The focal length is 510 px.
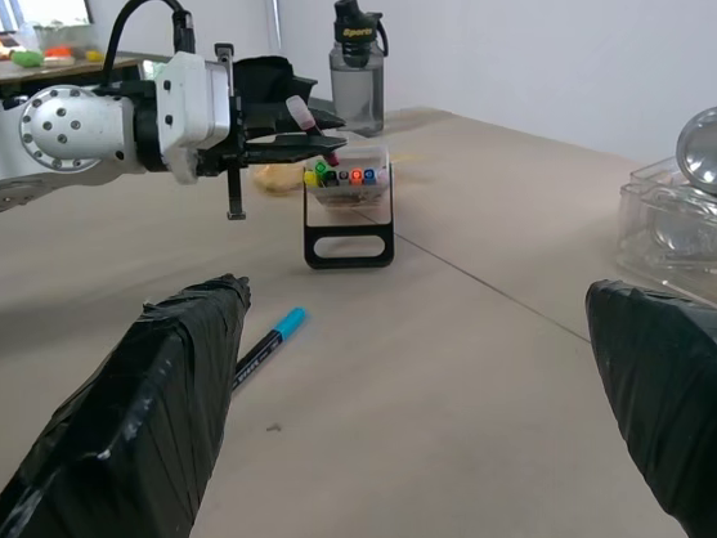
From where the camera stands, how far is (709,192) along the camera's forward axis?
0.340 metres

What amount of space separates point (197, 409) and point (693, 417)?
0.069 meters

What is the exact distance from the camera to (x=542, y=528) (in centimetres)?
22.0

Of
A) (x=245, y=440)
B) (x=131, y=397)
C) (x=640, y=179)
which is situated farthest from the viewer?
(x=640, y=179)

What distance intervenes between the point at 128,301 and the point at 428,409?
25.2 cm

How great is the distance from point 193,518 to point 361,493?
0.183 metres

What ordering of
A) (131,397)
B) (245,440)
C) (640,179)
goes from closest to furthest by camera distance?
(131,397) < (245,440) < (640,179)

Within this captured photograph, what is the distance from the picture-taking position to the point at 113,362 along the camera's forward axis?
0.220ft

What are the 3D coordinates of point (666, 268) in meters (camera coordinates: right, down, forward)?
(0.232, 0.000, 0.373)

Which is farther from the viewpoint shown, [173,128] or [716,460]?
[173,128]

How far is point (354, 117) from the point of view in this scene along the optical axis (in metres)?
0.751

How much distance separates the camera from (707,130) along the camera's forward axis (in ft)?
1.083

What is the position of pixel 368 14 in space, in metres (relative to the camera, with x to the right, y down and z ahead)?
(0.015, -0.368, 0.715)

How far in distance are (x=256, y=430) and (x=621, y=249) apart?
12.45 inches

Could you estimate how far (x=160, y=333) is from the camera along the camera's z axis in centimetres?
7.2

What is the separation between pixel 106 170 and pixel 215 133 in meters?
0.086

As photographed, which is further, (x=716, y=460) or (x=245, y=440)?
(x=245, y=440)

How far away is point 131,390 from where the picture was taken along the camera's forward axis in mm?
62

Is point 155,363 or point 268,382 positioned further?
point 268,382

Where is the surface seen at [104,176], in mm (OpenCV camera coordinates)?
(-169, -61, 333)

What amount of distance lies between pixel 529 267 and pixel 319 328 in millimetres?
183

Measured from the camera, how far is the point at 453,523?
225 millimetres

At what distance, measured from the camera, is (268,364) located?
32.4 centimetres
